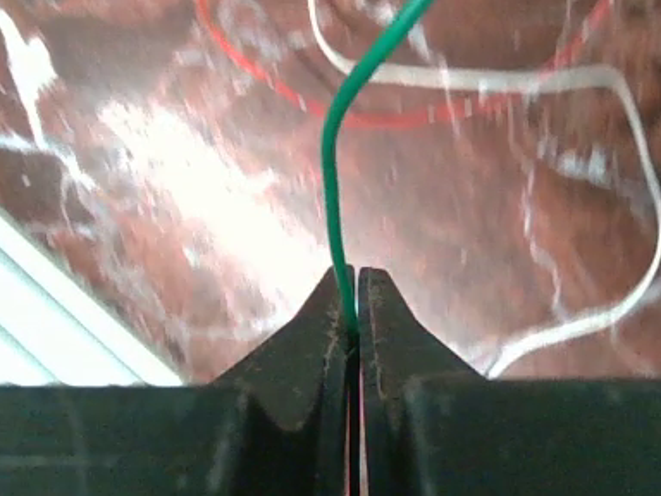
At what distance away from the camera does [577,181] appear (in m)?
0.243

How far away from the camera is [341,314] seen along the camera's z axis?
0.359 feet

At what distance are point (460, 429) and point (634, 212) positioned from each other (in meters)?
0.233

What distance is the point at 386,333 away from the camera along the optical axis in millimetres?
100

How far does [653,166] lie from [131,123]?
20.6cm

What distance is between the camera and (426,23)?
0.803ft

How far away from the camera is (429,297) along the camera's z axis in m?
0.267

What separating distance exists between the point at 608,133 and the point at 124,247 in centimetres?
20.2

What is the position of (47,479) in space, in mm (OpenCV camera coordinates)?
(-13, 11, 32)

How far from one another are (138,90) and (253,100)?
51mm

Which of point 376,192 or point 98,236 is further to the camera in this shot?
point 98,236

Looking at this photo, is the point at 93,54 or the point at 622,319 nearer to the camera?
the point at 622,319

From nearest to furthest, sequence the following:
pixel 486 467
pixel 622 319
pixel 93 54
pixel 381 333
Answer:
1. pixel 486 467
2. pixel 381 333
3. pixel 622 319
4. pixel 93 54

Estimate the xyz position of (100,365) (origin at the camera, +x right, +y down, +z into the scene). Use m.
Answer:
(-0.102, 0.052, 0.310)

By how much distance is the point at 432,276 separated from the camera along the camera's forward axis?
0.264m

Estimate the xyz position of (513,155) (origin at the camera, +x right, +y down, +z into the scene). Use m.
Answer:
(0.068, -0.034, 0.247)

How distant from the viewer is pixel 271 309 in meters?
0.285

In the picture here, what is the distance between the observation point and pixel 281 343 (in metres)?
0.097

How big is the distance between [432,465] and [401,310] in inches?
3.05

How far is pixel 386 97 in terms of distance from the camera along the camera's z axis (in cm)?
25.4

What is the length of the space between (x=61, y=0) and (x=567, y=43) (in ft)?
0.673

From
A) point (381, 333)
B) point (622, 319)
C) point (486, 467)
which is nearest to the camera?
point (486, 467)

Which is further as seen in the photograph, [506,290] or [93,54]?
[93,54]
